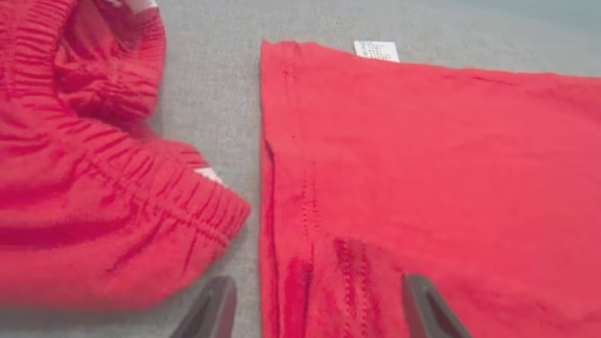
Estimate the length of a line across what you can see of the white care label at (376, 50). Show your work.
True size ≈ 2.7 cm
Opposite edges: (355, 49), (397, 52)
Size in the image = √((397 − 355)² + (52 − 49)²) = 42 px
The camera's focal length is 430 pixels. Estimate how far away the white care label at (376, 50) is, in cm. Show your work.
Depth = focal length × true size ÷ size in the image = 430 × 2.7 ÷ 42 = 27.6 cm
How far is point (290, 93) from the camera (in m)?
0.209
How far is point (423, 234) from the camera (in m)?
0.164
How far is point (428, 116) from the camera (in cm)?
21.3
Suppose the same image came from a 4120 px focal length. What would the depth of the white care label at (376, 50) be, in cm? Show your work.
Depth = focal length × true size ÷ size in the image = 4120 × 2.7 ÷ 42 = 264.9 cm
